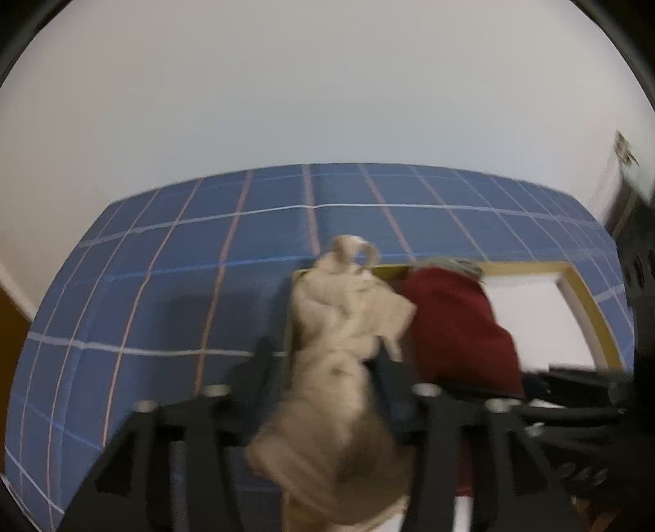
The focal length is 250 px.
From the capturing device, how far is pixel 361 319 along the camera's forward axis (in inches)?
4.31

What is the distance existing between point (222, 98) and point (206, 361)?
0.349 m

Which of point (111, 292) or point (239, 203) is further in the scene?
point (239, 203)

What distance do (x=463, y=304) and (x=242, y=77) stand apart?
0.376 meters

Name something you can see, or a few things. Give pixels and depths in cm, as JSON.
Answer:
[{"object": "blue checked cloth", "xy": [163, 262], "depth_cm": 21.3}]

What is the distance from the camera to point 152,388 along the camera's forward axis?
13.0cm

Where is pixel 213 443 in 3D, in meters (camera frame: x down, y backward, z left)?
(0.046, -0.052, 0.029)

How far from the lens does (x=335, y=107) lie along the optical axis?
30.8cm

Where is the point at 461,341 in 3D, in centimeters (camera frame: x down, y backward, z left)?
(3.2, -10.8, -7.1)

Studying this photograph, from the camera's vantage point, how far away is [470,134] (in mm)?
335

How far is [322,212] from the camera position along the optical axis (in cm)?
26.5

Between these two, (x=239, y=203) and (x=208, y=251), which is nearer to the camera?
(x=208, y=251)

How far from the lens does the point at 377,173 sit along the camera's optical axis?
13.34 inches

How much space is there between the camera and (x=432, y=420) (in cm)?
6.1

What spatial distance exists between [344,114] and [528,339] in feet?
1.210

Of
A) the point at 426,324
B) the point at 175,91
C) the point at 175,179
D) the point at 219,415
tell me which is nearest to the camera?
the point at 219,415

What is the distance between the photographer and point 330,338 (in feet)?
0.329

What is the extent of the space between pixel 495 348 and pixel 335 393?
0.084 metres
